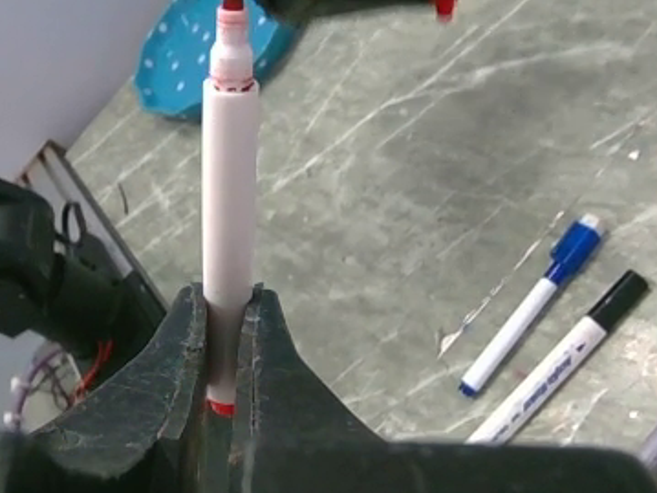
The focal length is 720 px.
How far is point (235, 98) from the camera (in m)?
0.113
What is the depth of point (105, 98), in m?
0.809
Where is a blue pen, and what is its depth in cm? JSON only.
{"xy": [581, 239], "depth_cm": 35.6}
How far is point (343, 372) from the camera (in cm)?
42.0
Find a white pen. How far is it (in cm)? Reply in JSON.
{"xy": [626, 294], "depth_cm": 33.5}
